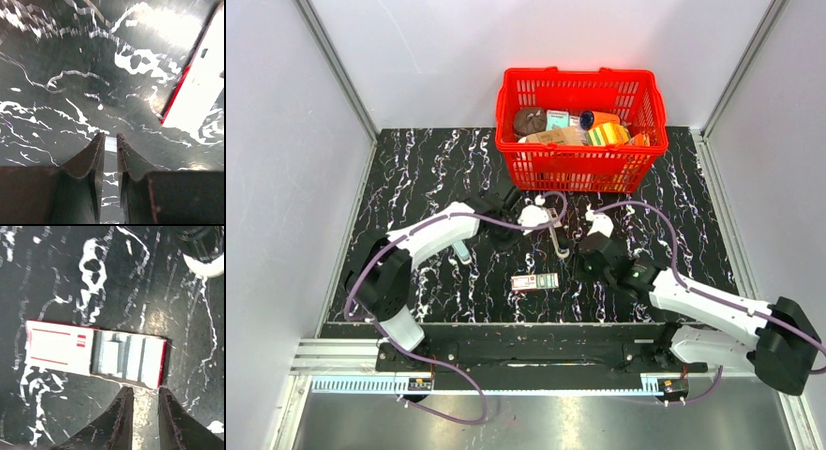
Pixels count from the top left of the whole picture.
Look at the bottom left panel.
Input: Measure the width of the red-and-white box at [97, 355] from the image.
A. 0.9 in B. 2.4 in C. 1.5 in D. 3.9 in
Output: C. 1.5 in
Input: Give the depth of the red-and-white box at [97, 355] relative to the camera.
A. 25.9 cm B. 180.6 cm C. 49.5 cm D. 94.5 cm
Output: A. 25.9 cm
